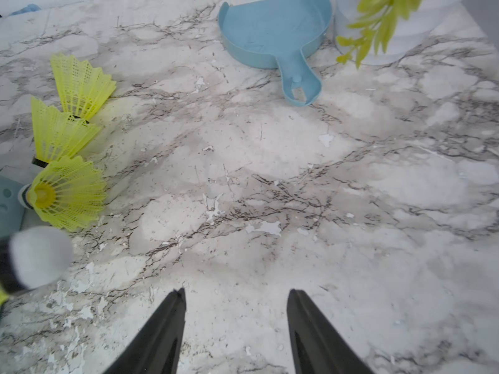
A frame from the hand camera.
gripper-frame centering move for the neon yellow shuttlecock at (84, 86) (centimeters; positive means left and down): 16, -8
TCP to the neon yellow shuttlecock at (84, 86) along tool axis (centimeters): 19
